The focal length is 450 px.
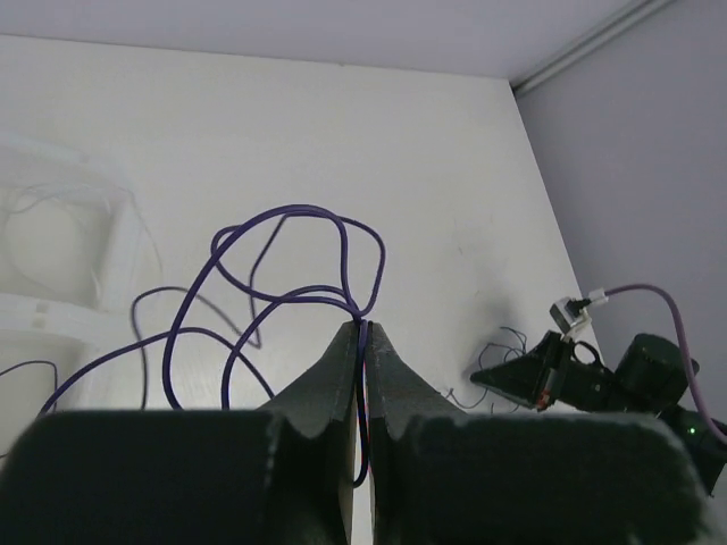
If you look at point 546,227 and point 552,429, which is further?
point 546,227

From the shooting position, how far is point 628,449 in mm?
32

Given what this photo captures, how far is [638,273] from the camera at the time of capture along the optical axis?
790mm

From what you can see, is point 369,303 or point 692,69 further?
point 692,69

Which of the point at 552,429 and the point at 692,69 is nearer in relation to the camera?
the point at 552,429

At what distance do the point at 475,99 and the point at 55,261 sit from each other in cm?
66.9

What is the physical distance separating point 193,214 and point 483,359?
16.90 inches

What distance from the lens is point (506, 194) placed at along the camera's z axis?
0.75 metres

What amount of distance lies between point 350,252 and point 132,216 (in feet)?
0.81

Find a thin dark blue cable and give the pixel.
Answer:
(298, 256)

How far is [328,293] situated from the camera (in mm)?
509

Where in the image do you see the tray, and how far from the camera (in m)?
[69, 267], 0.364 m

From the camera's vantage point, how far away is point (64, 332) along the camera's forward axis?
292 millimetres

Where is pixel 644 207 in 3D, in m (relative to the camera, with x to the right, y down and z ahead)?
(0.478, -0.125, 0.759)

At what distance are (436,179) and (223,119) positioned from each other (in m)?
0.32

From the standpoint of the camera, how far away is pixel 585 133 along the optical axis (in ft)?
2.63

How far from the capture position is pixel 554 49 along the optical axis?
770mm

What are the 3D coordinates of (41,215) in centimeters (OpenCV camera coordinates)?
(-26.5, -5.3, 35.9)

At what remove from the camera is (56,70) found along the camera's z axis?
0.39 meters
